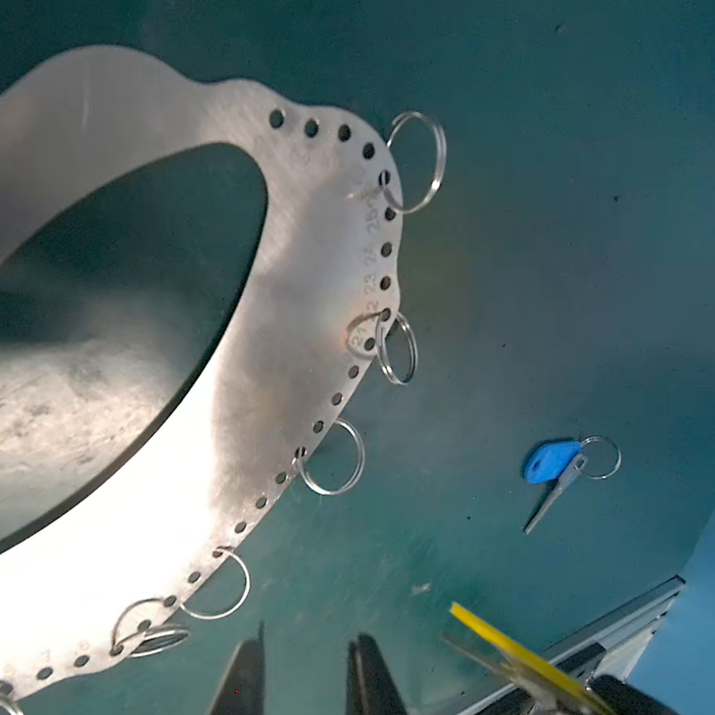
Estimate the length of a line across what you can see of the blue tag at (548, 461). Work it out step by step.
True size ~ 3.2 cm
Edge pixels: (528, 481), (571, 439)
Size in the image = sqrt((571 - 528)**2 + (481 - 439)**2) = 60 px
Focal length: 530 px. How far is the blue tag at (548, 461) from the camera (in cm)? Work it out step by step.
Depth = focal length * true size / size in the image = 530 * 3.2 / 60 = 28.3 cm
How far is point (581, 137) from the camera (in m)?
0.185
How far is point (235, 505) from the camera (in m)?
0.164
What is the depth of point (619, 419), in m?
0.312
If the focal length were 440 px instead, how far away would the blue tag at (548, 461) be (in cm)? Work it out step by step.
Depth = focal length * true size / size in the image = 440 * 3.2 / 60 = 23.5 cm
